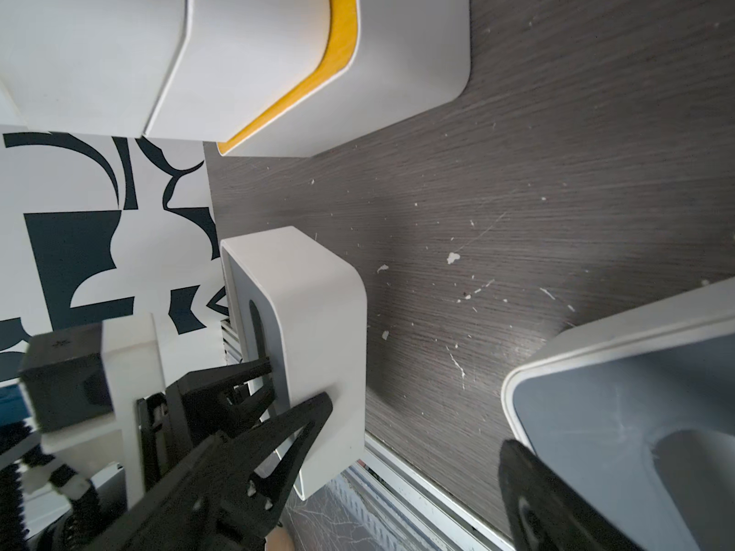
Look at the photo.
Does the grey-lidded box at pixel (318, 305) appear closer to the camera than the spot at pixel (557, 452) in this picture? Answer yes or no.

no

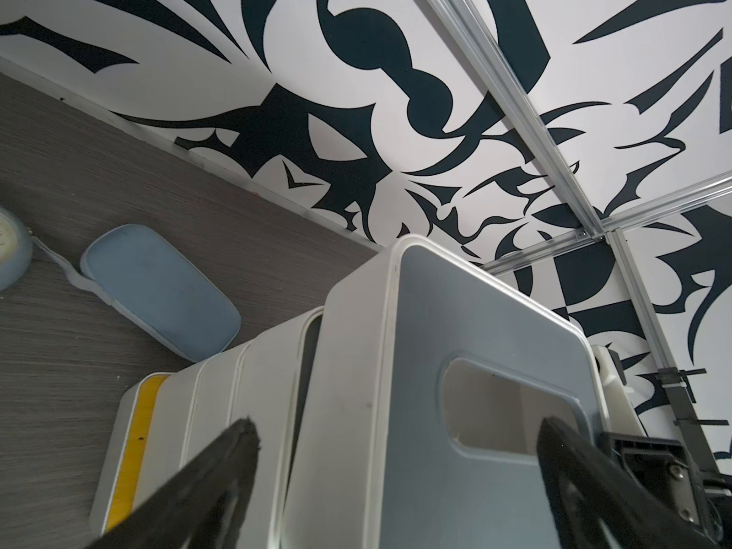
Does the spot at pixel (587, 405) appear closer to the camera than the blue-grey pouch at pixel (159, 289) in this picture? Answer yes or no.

yes

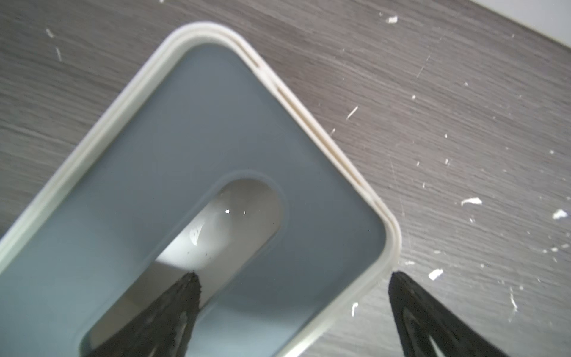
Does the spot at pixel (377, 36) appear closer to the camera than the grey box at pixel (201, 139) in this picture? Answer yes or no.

no

